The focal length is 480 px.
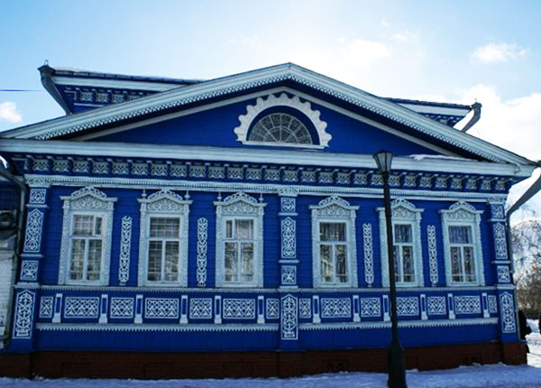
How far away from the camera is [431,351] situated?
1109cm

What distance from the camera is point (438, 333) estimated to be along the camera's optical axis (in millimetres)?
11219

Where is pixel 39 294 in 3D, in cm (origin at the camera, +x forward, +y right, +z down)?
(981, -471, 205)

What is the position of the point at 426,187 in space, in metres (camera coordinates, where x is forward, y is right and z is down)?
(11.85, 3.85, -0.17)

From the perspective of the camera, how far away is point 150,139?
10961 millimetres

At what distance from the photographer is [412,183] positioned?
38.7ft

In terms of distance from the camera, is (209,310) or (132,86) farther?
(132,86)

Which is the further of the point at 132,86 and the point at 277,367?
the point at 132,86

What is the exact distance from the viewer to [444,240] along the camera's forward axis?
461 inches

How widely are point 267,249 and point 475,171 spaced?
5470mm

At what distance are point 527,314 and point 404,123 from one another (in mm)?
19813

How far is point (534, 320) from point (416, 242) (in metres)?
16.8

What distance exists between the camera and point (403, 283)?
11.3 meters

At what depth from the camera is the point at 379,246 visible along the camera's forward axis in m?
11.3

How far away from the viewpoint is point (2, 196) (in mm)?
10680

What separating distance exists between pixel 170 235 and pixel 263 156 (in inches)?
105

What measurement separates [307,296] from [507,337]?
200 inches

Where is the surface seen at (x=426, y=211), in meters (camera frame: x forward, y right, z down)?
(11.78, 3.82, 0.43)

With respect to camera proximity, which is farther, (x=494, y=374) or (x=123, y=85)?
(x=123, y=85)

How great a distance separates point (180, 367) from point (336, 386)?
3.21 metres

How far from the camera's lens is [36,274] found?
977 centimetres
